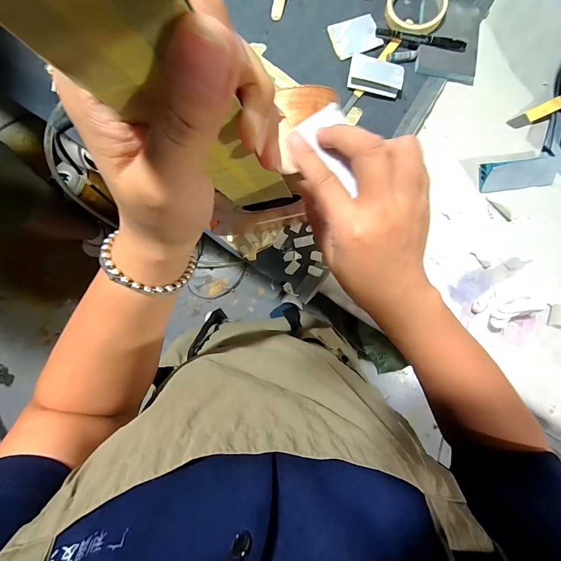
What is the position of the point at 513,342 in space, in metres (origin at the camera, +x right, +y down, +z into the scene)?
(0.399, 0.107, 0.511)

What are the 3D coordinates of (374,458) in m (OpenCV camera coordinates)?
(0.054, 0.102, 0.171)

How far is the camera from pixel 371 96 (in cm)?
49.1

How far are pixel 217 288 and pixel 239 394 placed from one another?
1078mm

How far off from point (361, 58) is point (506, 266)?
1.389 ft

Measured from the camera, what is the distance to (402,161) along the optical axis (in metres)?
0.18

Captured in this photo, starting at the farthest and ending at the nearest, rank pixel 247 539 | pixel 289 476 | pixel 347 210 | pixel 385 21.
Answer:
pixel 385 21 → pixel 347 210 → pixel 289 476 → pixel 247 539

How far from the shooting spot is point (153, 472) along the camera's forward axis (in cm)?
14.6

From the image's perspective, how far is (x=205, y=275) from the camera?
1243 mm

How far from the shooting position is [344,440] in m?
0.18

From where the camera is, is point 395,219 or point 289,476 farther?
point 395,219

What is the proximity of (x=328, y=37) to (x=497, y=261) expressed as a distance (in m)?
0.47

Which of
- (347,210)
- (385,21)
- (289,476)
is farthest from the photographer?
(385,21)

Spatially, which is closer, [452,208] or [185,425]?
[185,425]

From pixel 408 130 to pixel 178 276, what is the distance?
1.578 feet

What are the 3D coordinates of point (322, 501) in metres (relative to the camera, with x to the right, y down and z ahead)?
(0.021, 0.112, 0.151)

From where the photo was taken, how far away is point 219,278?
4.092ft

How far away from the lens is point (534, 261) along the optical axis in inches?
20.14

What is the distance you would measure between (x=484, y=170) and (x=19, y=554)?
67.1cm

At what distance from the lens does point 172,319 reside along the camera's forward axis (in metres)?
1.24

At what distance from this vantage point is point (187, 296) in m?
1.23

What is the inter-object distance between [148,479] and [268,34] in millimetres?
597

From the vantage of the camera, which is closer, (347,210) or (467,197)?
(347,210)
